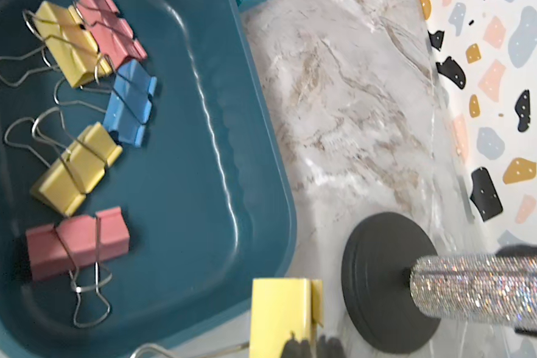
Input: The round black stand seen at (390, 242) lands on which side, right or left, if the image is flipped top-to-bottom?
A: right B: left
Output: A
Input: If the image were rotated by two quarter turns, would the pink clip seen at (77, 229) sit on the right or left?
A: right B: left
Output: A
